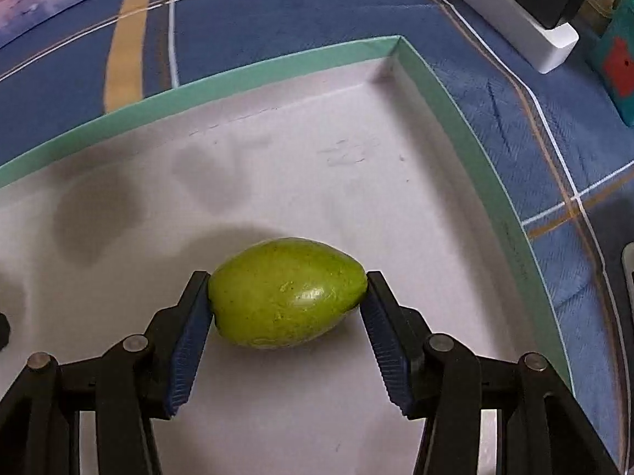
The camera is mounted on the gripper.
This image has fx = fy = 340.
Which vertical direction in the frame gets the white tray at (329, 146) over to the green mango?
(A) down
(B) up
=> (A) down
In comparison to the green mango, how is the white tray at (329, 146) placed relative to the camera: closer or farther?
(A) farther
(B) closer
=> (A) farther
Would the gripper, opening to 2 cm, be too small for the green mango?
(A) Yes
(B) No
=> (A) Yes
